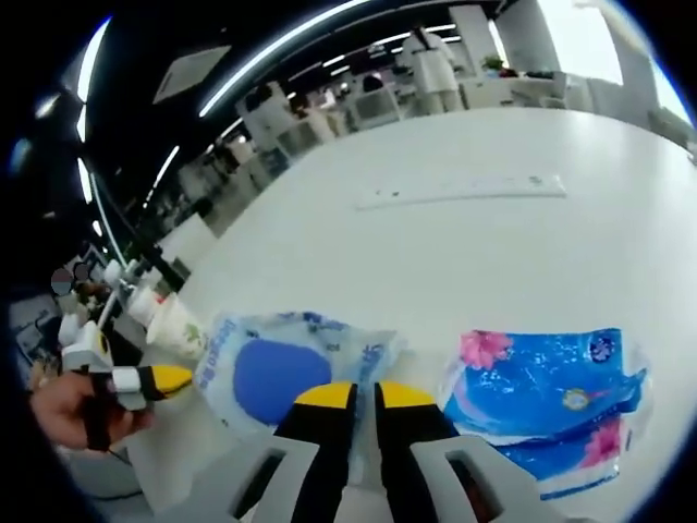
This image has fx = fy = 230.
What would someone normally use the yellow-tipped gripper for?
It is used for grasping and picking up objects.
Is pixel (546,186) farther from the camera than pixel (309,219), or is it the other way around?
Pixel (309,219)
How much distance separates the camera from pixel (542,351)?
4.1in
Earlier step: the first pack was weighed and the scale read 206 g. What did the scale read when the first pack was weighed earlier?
The scale read 206 g.
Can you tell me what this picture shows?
A wide-angle view of a gripper with yellow tips over a white table holding two soft plastic packs, with a hand holding another yellow-tipped device at the left and people in a big room behind.
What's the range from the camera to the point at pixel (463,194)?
9.9in
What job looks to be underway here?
Handling soft plastic packs on a table
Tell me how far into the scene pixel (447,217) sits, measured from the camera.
9.3in
